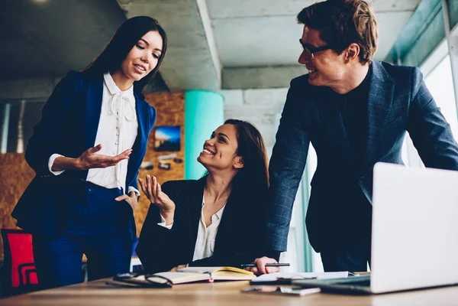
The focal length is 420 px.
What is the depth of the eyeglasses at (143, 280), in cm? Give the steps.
Opposite edges: (106, 282), (172, 286)
Physical span ~ 15.0 cm
Span in the image = sqrt((172 - 106)**2 + (286 - 282)**2) = 66 px
Depth = focal length * physical span / span in the image = 420 * 15.0 / 66 = 95.5 cm
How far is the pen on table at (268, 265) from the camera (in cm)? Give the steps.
Opposite edges: (240, 265), (290, 264)
Physical span ~ 14.4 cm
Span in the image = sqrt((290 - 240)**2 + (265 - 264)**2) = 50 px
Depth = focal length * physical span / span in the image = 420 * 14.4 / 50 = 121.0 cm
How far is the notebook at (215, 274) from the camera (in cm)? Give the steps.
Opposite edges: (176, 271), (247, 270)
Physical span ~ 18.7 cm
Span in the image = sqrt((247 - 176)**2 + (271 - 270)**2) = 71 px
Depth = focal length * physical span / span in the image = 420 * 18.7 / 71 = 110.6 cm
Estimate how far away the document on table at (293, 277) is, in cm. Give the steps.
Opposite edges: (252, 278), (346, 277)
Physical span ~ 22.8 cm
Span in the image = sqrt((346 - 252)**2 + (278 - 277)**2) = 94 px
Depth = focal length * physical span / span in the image = 420 * 22.8 / 94 = 101.9 cm
